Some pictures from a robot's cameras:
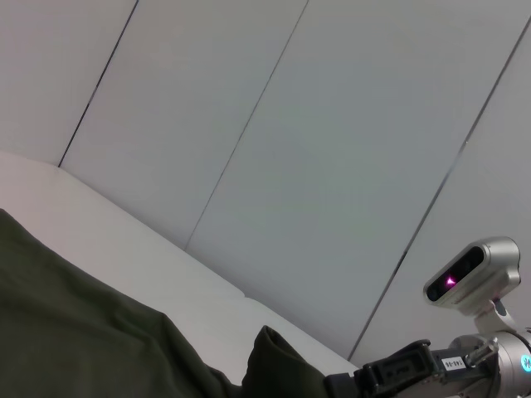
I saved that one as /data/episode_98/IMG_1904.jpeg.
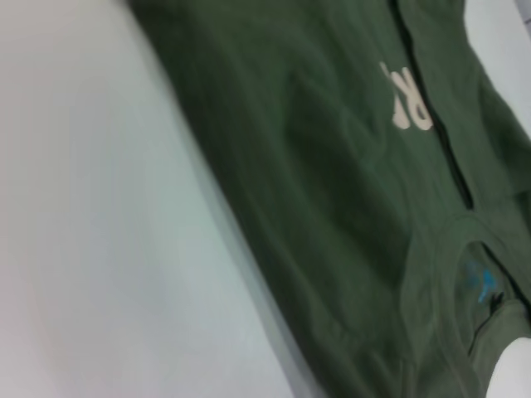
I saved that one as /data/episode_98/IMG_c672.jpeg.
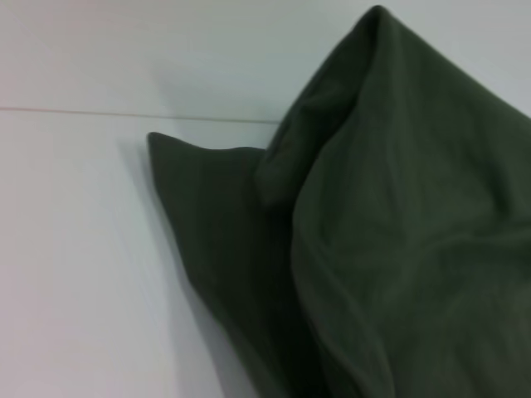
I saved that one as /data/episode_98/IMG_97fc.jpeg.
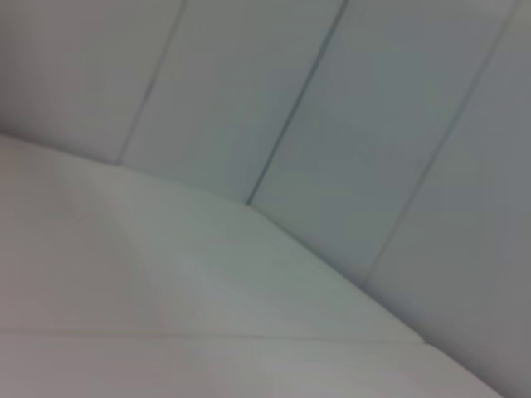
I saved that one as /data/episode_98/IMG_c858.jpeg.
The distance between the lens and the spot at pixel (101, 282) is 21.8 inches.
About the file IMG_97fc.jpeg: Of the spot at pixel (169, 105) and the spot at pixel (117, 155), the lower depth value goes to the spot at pixel (117, 155).
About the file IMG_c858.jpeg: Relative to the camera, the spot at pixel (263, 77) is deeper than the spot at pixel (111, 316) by 28.4 inches.
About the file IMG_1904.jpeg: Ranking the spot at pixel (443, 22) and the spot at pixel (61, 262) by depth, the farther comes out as the spot at pixel (443, 22).
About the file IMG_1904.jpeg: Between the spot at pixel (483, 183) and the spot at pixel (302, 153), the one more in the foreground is the spot at pixel (483, 183).
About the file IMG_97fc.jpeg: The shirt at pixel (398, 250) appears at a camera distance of 12.8 inches.
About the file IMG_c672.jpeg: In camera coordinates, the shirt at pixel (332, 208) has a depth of 9.8 inches.
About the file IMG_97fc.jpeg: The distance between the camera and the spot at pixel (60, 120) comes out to 12.3 inches.
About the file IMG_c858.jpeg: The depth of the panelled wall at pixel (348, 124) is 47.6 inches.
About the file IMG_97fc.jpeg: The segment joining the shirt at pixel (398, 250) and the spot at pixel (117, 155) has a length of 7.3 inches.
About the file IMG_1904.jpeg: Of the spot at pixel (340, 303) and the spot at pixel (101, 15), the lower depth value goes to the spot at pixel (340, 303).
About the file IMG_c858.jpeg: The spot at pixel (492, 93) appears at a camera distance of 39.9 inches.
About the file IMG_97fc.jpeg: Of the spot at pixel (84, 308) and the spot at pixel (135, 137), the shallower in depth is the spot at pixel (84, 308).
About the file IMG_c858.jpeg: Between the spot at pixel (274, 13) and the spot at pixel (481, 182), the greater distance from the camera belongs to the spot at pixel (274, 13).
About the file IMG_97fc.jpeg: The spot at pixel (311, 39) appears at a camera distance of 20.6 inches.
